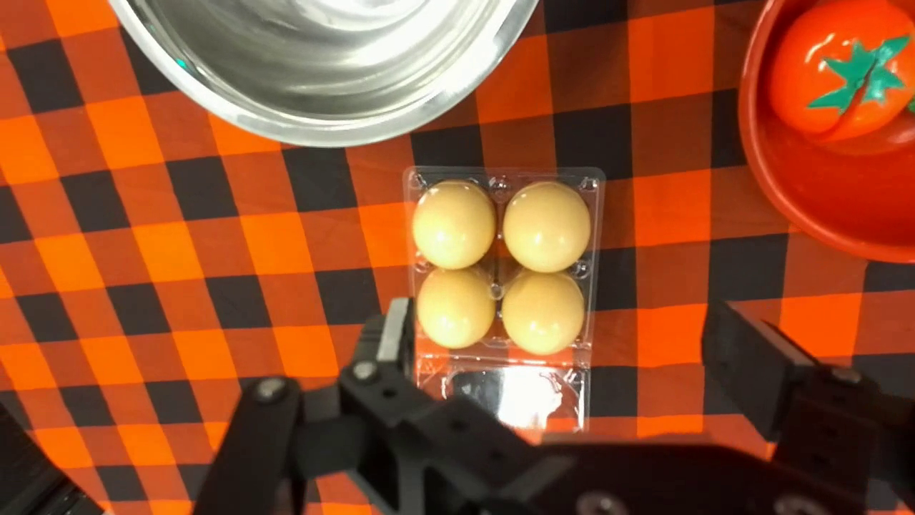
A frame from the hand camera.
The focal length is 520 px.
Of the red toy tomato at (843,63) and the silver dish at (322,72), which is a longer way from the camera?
silver dish

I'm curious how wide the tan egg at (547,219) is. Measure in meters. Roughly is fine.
0.04

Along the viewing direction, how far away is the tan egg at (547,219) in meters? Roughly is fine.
0.25

